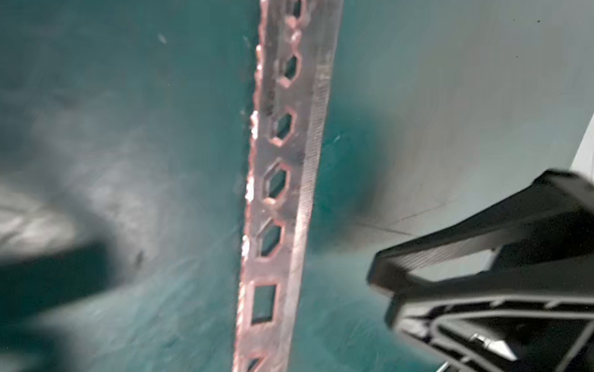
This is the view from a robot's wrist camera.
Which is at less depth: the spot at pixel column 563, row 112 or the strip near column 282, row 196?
The strip near column 282, row 196.

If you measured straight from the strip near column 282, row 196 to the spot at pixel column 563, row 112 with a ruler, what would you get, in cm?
~38.1 centimeters.

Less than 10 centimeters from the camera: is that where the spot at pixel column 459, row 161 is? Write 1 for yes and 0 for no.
0

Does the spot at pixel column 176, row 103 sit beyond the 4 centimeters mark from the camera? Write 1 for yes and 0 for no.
1

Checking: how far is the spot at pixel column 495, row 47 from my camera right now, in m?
~0.234 meters.

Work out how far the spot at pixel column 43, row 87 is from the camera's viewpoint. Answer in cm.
~6.7 centimeters.

